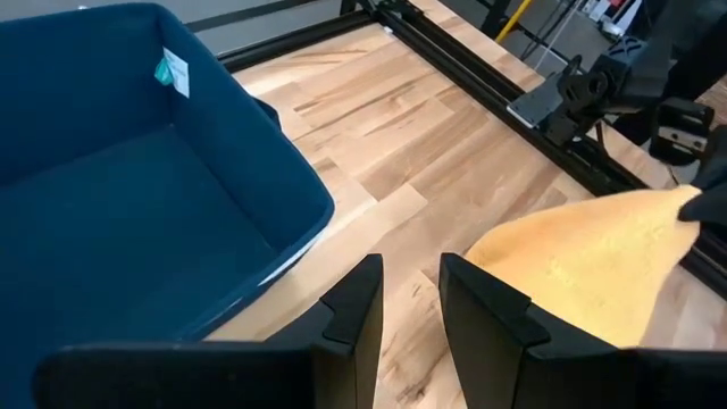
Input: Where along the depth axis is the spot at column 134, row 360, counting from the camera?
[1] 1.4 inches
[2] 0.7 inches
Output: 1
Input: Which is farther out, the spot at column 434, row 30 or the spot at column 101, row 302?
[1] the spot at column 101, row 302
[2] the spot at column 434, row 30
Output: 2
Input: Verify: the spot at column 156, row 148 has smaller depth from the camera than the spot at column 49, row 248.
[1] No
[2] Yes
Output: 1
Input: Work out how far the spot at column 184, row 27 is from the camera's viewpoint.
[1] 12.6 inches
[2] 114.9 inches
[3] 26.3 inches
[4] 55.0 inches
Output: 1
